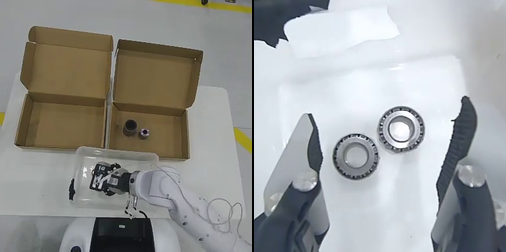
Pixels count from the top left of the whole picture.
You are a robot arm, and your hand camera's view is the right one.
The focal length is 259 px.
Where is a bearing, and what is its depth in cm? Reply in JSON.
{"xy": [356, 155], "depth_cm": 21.3}
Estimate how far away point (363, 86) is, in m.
0.230
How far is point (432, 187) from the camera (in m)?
0.216
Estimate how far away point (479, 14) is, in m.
0.174
